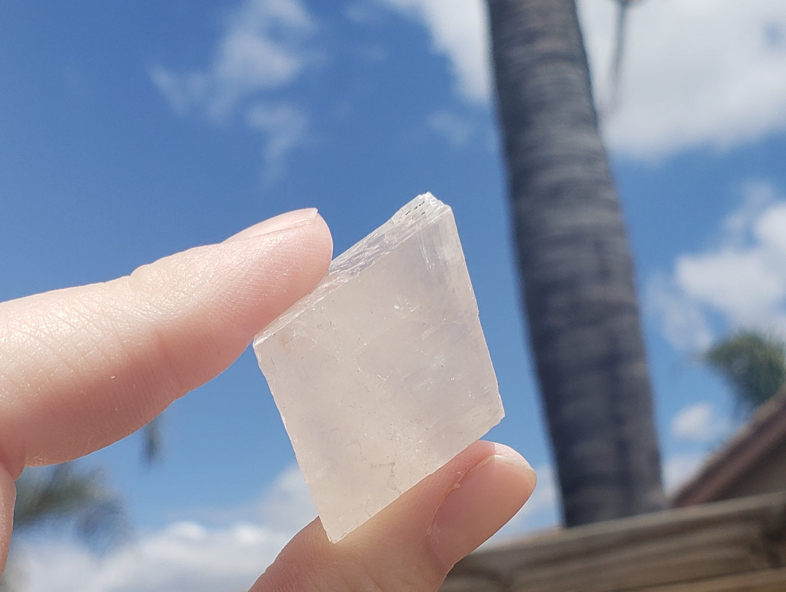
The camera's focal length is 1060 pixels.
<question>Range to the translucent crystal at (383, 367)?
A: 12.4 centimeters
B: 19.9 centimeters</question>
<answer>A</answer>
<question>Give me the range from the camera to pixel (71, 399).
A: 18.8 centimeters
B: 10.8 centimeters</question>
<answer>B</answer>
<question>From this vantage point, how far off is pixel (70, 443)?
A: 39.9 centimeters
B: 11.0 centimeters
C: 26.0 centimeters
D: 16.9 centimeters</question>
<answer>B</answer>
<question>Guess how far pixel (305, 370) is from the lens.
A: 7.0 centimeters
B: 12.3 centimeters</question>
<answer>B</answer>
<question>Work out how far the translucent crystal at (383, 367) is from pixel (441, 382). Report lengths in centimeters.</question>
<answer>0.7 centimeters</answer>
